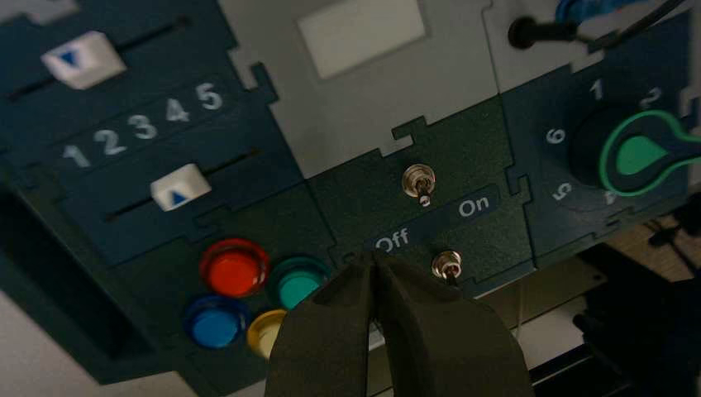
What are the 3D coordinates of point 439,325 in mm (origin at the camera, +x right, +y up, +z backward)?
(20, -28, -79)

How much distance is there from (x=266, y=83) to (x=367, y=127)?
47 mm

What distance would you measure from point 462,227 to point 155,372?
18.3 cm

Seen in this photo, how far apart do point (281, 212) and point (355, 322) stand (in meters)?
0.098

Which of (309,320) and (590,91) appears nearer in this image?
(309,320)

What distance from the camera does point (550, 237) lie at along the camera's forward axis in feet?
0.663

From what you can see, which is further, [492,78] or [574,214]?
[574,214]

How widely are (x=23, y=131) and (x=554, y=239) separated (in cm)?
25.7

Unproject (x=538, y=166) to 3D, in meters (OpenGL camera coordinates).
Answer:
(0.098, 0.017, -0.184)

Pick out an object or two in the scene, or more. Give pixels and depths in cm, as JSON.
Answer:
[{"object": "pale grey plate", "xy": [361, 31], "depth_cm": 14.7}, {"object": "top switch", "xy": [417, 183], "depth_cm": 17.0}, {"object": "matching toggle", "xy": [447, 265], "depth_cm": 19.0}]

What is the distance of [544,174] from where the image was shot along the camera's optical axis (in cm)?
18.6

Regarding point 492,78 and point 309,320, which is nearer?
point 309,320

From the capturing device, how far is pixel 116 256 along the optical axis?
0.538 feet

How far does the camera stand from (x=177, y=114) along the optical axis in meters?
0.146

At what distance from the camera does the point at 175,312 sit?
18.0cm

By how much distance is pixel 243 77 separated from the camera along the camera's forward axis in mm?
145

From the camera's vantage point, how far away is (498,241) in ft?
0.648

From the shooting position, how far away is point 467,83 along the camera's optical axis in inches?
6.38
